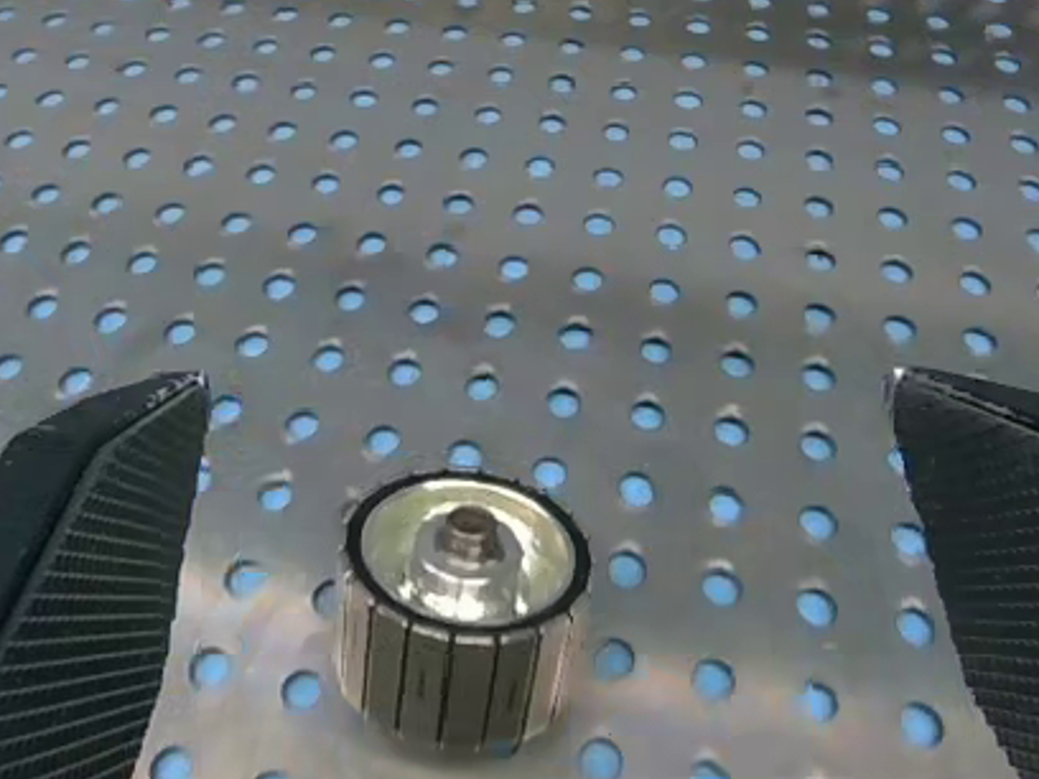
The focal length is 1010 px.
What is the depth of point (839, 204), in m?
0.236
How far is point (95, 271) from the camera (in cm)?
22.6
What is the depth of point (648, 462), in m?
0.192
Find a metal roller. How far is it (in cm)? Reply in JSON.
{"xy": [464, 568], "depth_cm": 14.6}
